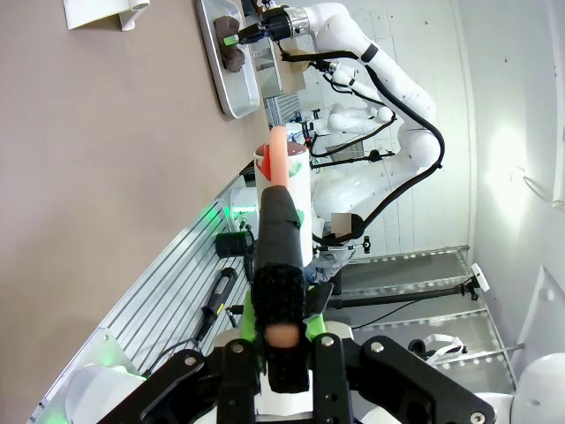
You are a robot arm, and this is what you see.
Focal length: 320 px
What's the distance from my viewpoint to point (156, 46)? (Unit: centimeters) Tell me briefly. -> The picture puts point (156, 46) at a depth of 47.8 centimetres.
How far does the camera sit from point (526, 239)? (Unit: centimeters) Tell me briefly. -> In camera coordinates, point (526, 239) has a depth of 260.7 centimetres.
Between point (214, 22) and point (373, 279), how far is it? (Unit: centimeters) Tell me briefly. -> The straight-line distance between point (373, 279) and point (214, 22) is 402.6 centimetres.
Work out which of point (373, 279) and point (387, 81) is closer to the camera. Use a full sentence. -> Of point (373, 279) and point (387, 81), nearest the camera position is point (387, 81).
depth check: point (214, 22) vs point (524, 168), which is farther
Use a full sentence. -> Between point (214, 22) and point (524, 168), the greater distance from the camera belongs to point (524, 168).
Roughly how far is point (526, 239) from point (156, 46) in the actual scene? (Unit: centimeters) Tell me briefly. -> The distance of point (526, 239) from point (156, 46) is about 342.9 centimetres.
